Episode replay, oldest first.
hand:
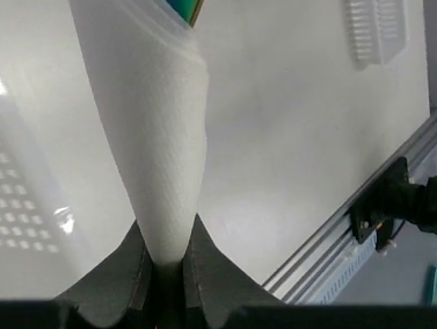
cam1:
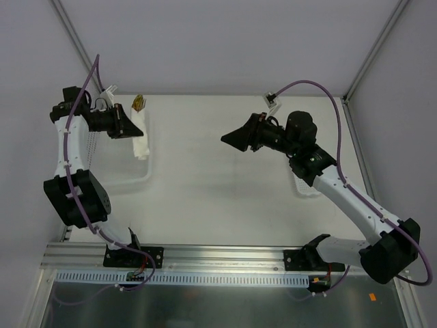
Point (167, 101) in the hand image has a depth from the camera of 7.9 cm.
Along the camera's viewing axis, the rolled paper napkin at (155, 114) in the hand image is 7.9 cm out.
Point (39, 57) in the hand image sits 33.1 cm from the camera.
